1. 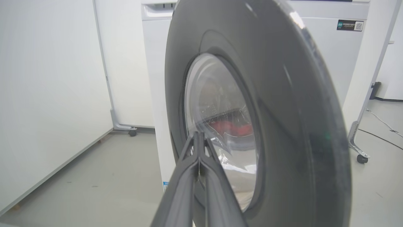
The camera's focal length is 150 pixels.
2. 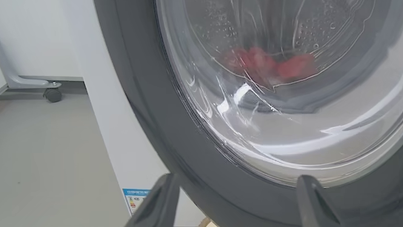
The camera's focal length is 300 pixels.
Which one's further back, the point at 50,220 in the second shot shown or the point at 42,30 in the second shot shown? The point at 42,30 in the second shot shown
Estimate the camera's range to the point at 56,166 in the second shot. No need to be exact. 87 cm
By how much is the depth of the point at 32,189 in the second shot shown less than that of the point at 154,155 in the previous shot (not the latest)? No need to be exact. 23 cm
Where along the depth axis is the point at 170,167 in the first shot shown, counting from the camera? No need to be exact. 57 cm
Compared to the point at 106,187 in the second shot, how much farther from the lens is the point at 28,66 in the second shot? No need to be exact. 43 cm
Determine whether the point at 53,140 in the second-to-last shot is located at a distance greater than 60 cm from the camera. Yes
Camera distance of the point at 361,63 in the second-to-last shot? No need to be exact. 84 cm
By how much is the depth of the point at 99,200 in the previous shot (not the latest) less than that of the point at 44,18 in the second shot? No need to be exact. 41 cm
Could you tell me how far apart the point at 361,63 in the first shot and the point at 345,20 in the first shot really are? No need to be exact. 78 cm
